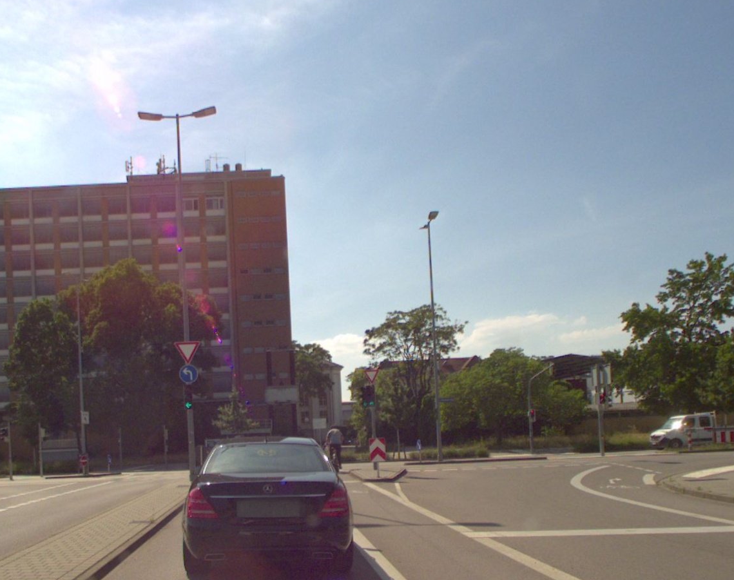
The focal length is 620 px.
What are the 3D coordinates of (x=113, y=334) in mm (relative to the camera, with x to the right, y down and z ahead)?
(-23049, 3575, 54213)

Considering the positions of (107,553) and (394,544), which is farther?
(394,544)

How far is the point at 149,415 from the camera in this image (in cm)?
5392

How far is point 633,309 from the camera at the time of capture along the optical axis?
189 feet

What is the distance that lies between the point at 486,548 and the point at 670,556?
2.04 m

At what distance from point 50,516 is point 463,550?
8589 mm

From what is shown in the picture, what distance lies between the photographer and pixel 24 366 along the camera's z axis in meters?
53.1

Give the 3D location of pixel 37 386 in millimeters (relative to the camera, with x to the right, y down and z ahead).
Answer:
(-29742, 8071, 52068)

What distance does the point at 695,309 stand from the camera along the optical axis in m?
59.7

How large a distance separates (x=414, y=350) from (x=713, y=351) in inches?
1245

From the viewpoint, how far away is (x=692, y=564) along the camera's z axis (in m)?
7.19

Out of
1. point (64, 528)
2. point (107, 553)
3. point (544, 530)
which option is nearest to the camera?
point (107, 553)

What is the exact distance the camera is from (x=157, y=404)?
55045mm

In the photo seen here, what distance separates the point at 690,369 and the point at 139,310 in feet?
155

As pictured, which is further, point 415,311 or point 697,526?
point 415,311

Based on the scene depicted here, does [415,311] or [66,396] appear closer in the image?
[66,396]

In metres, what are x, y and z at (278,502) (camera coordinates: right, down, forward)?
(-0.85, 2.00, 5.75)

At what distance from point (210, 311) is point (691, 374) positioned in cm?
4395

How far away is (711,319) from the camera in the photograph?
57.7 metres

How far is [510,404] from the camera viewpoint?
2088 inches

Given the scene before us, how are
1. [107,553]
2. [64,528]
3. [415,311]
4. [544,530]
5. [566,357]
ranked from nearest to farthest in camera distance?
[107,553] < [64,528] < [544,530] < [415,311] < [566,357]

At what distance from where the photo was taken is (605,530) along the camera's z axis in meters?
9.69

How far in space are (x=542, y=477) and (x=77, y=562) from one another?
15.9 meters
